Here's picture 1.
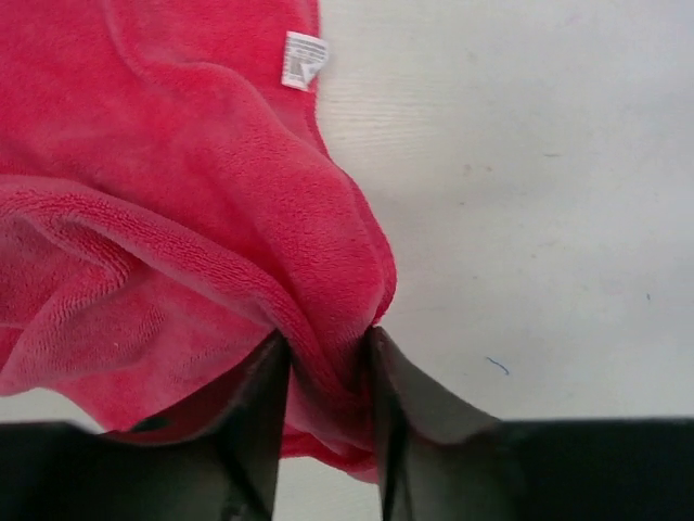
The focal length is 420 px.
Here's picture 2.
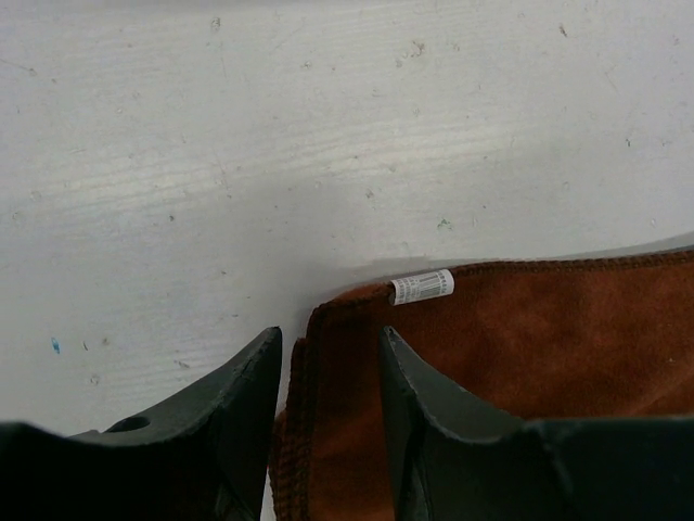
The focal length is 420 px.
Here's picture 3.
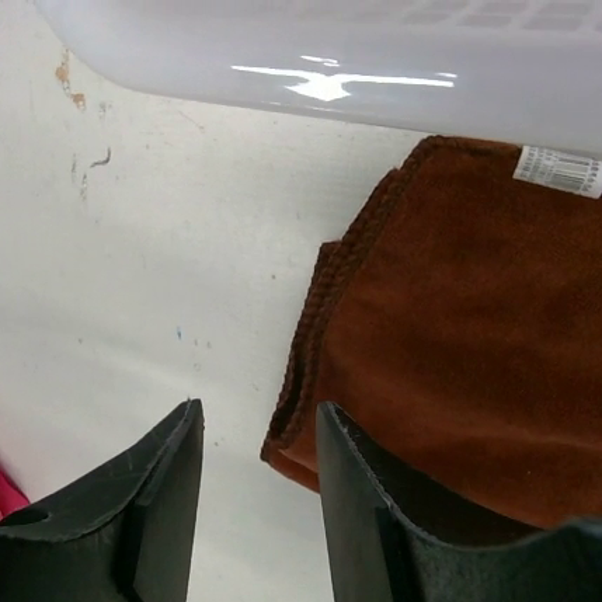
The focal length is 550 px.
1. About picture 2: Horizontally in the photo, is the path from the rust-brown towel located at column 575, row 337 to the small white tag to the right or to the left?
left
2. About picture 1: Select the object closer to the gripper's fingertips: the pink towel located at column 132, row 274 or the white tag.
pink towel
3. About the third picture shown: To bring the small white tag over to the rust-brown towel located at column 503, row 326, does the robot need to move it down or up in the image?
down
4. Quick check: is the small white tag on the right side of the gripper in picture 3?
Yes.
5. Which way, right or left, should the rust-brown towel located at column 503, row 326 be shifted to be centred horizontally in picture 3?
left
